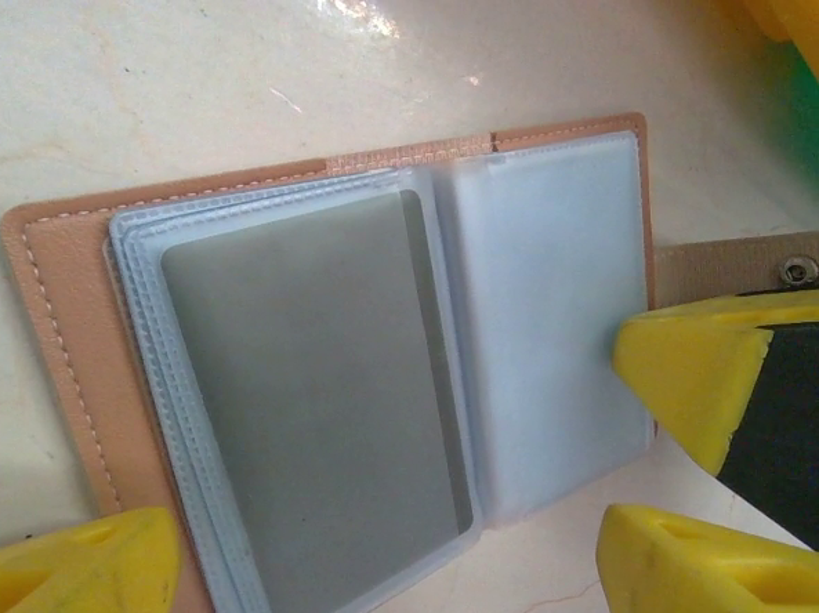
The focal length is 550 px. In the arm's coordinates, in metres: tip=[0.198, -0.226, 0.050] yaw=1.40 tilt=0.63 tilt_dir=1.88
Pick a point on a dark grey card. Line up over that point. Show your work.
Dark grey card: at (308, 314)
Spot straight below the gripper: (325, 482)
Gap right in the image ≈ -0.002 m
Gap up in the image ≈ 0.036 m
Image right, in the arm's axes = (cos(yaw), sin(yaw)) = (cos(1.40), sin(1.40)) = (0.170, 0.985)
Image up, in the arm's axes = (-sin(yaw), cos(yaw)) = (-0.985, 0.170)
Move = gap right · image right + gap up · image up = -0.002 · (0.170, 0.985) + 0.036 · (-0.985, 0.170) = (-0.036, 0.004) m
Target = tip + move = (0.198, -0.226) + (-0.036, 0.004) = (0.162, -0.222) m
Distance to move = √((-0.036)² + 0.004²) = 0.036 m
Lined up already (within 0.02 m)? 0.036 ≥ 0.02, so no
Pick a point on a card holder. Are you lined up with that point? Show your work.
Card holder: at (374, 348)
Spot straight below the gripper: (325, 482)
Gap right in the image ≈ 0.013 m
Gap up in the image ≈ 0.028 m
Image right, in the arm's axes = (cos(yaw), sin(yaw)) = (cos(1.40), sin(1.40)) = (0.170, 0.985)
Image up, in the arm's axes = (-sin(yaw), cos(yaw)) = (-0.985, 0.170)
Move = gap right · image right + gap up · image up = 0.013 · (0.170, 0.985) + 0.028 · (-0.985, 0.170) = (-0.025, 0.018) m
Target = tip + move = (0.198, -0.226) + (-0.025, 0.018) = (0.173, -0.208) m
Distance to move = √((-0.025)² + 0.018²) = 0.031 m
Lined up (within 0.02 m)? 0.031 ≥ 0.02, so no
